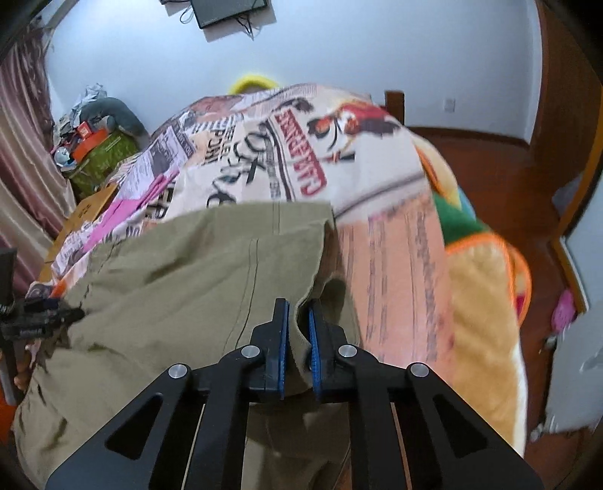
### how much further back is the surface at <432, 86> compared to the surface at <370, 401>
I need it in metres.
0.92 meters.

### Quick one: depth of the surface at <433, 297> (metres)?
0.16 meters.

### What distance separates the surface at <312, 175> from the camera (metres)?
0.30 meters.

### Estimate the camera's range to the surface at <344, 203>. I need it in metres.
0.25 meters.

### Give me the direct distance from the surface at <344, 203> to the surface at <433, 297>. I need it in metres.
0.14 meters.

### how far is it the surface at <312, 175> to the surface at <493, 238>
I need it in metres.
0.23 meters.

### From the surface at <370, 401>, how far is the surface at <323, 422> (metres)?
0.09 meters.

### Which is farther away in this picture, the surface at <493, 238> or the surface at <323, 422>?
The surface at <493, 238>.

